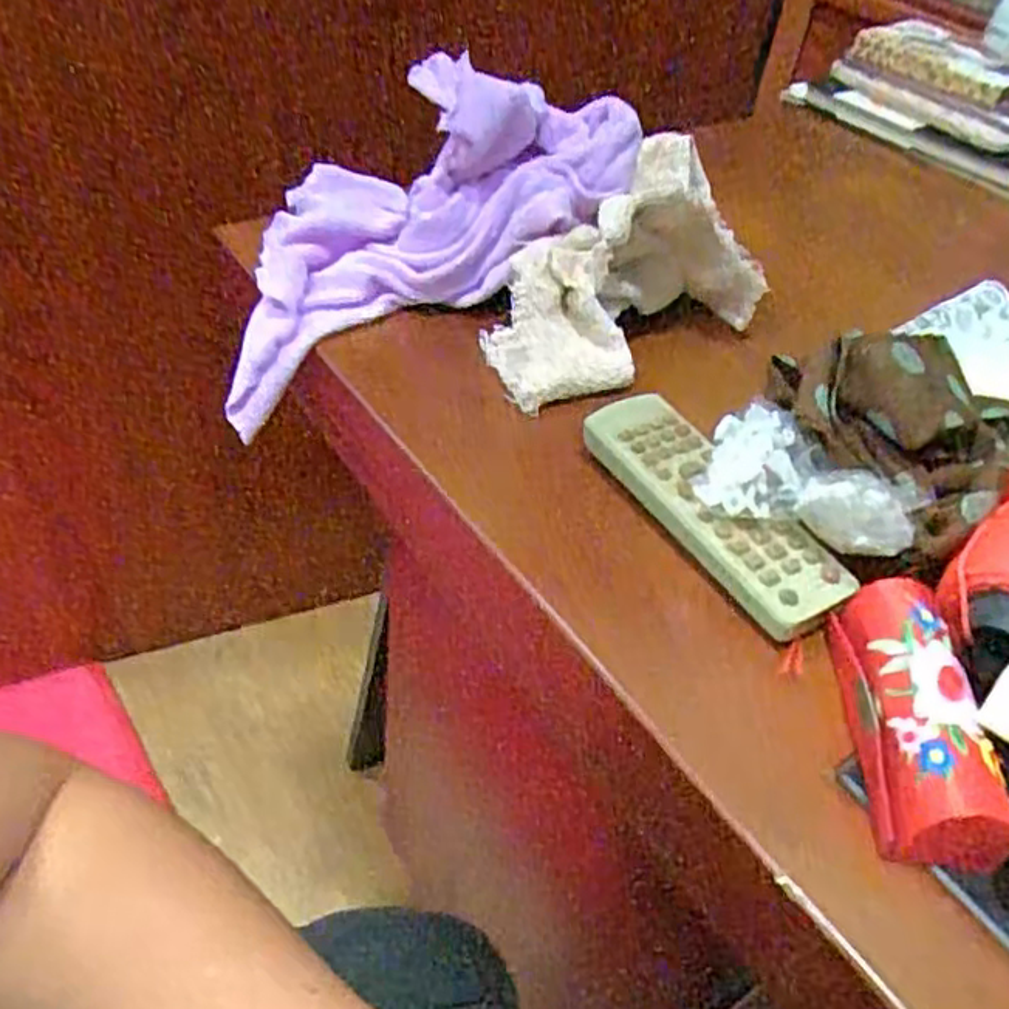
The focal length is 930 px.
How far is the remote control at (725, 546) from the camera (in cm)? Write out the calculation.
Edge pixels: (606, 405), (821, 618)
Actual span across the line of sight ≈ 11.5 cm
Span in pixels = √((821 - 606)² + (618 - 405)²) = 303 px
Distance = focal length · actual span / span in pixels = 930 · 11.5 / 303 = 35.3 cm
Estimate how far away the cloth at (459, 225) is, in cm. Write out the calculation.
Edge pixels: (228, 423), (633, 107)
Actual span across the line of sight ≈ 25.4 cm
Span in pixels = √((633 - 228)² + (423 - 107)²) = 514 px
Distance = focal length · actual span / span in pixels = 930 · 25.4 / 514 = 46.0 cm
